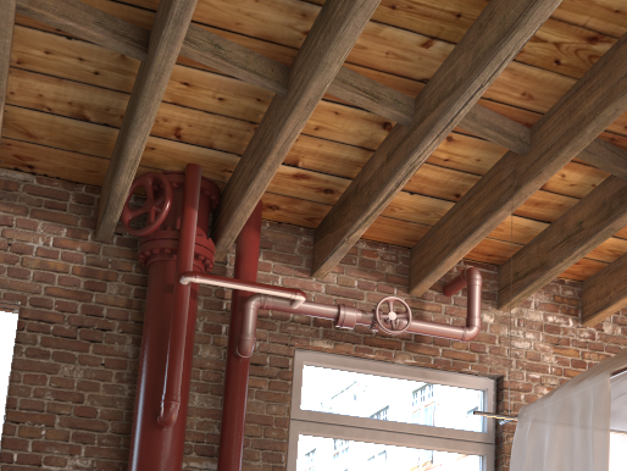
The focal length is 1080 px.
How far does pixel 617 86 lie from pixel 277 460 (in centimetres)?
264

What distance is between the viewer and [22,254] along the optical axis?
223 inches

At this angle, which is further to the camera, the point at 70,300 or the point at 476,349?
the point at 476,349

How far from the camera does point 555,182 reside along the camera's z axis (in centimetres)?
555

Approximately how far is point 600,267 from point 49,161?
3.19m

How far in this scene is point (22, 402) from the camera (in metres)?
5.40

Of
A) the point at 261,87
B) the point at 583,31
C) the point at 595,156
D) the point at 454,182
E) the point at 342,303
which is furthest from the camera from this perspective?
the point at 342,303

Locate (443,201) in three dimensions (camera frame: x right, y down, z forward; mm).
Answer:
(696, -181, 5819)

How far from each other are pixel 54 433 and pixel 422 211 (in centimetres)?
223

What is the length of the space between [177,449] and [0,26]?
2.10 metres

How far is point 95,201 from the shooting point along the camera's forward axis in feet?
19.4

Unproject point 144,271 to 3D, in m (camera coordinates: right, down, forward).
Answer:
(-0.88, 0.20, 5.83)

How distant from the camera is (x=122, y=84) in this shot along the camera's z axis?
5028 millimetres

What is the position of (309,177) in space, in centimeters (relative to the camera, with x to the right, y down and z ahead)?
(-2, -29, 567)

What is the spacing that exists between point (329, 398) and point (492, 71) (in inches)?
94.5

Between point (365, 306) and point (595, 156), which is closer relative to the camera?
point (595, 156)

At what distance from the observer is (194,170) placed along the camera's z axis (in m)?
5.61

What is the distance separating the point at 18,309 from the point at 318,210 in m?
1.63

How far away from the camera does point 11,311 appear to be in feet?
18.9

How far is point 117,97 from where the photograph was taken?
16.8 ft

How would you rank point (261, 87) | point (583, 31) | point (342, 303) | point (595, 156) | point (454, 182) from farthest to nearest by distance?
point (342, 303) → point (454, 182) → point (595, 156) → point (261, 87) → point (583, 31)

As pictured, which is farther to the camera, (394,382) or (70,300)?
(394,382)

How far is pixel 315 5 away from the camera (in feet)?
14.5
